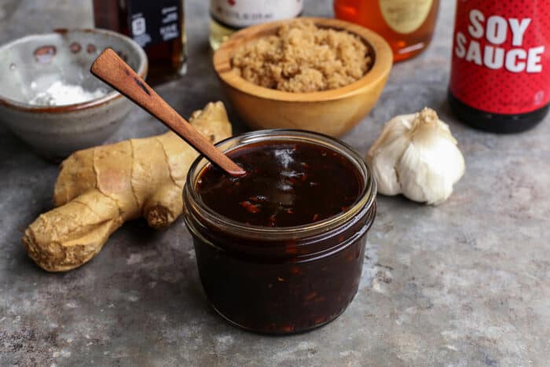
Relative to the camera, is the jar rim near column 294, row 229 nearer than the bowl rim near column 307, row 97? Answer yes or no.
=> Yes.
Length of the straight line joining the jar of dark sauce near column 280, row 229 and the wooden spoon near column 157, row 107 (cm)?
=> It comes to 8.3 centimetres.
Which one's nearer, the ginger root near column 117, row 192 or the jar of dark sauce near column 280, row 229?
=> Looks like the jar of dark sauce.
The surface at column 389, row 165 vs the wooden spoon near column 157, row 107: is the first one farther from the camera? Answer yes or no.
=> Yes.
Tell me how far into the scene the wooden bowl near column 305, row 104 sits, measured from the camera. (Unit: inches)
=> Approximately 23.3 inches.
